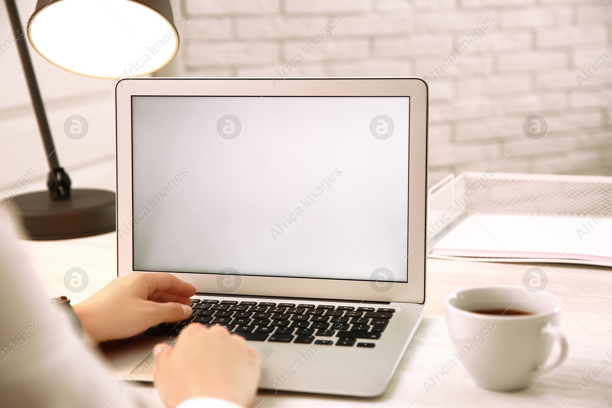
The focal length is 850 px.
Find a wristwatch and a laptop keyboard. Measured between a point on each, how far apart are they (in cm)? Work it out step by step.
Wristwatch: at (70, 314), depth ≈ 75.1 cm
Laptop keyboard: at (287, 321), depth ≈ 80.5 cm
Gap in the image plane ≈ 19.1 cm
Depth gap = 80.5 − 75.1 = 5.4 cm
Distance = √(gap in the image plane² + depth gap²) = √(19.1² + 5.4²) = 19.8 cm
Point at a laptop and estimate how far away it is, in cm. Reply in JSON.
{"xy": [280, 220], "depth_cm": 89.4}
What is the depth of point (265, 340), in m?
0.768
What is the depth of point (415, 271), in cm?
85.7
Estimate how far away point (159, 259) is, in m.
0.923
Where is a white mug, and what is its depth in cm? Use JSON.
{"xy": [504, 335], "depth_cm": 67.1}
